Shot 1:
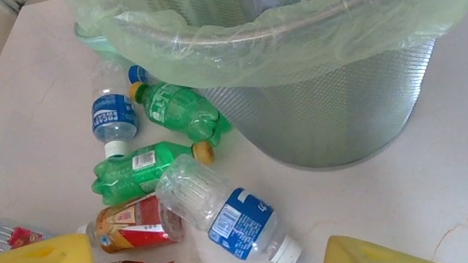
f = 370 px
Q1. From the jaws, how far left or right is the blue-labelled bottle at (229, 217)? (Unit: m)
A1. 0.022 m right

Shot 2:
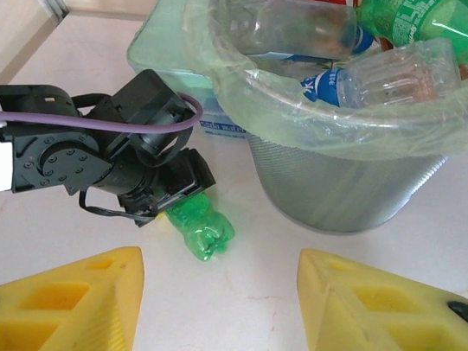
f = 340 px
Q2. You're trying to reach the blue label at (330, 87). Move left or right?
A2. right

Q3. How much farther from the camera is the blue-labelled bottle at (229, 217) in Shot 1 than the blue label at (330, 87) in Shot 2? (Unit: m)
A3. 0.106 m

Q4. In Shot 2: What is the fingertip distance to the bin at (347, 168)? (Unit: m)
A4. 0.219 m

